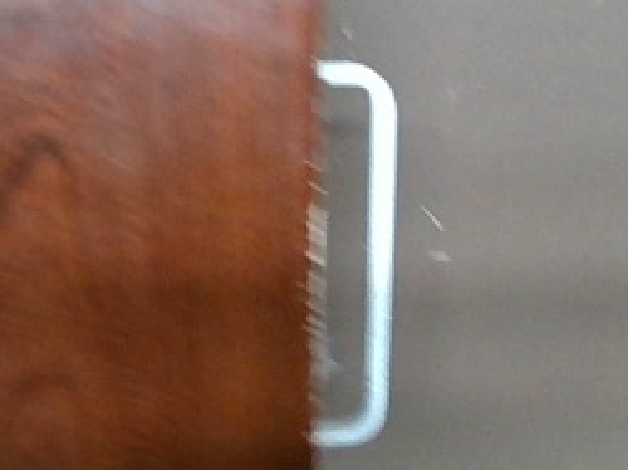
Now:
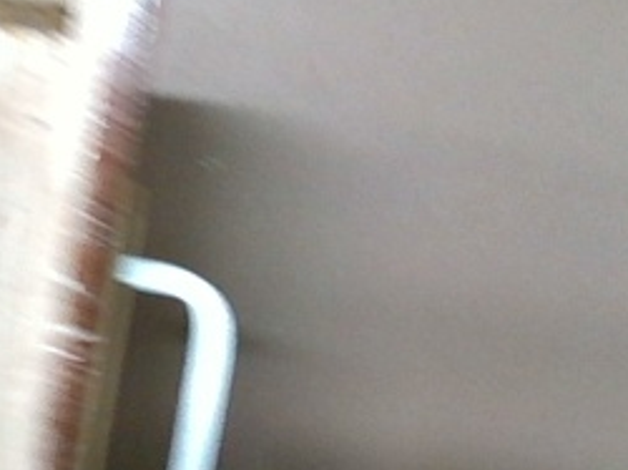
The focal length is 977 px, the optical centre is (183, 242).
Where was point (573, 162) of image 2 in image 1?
out of view
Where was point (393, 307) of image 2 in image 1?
out of view
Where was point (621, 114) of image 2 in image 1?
out of view
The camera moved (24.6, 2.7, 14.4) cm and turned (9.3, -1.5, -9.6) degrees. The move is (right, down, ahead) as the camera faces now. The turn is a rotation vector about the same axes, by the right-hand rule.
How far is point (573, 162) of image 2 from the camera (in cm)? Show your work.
In image 1: out of view, so can't triangulate
Depth ≈ 39.3 cm
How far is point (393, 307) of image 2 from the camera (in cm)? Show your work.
In image 1: out of view, so can't triangulate
Depth ≈ 39.9 cm
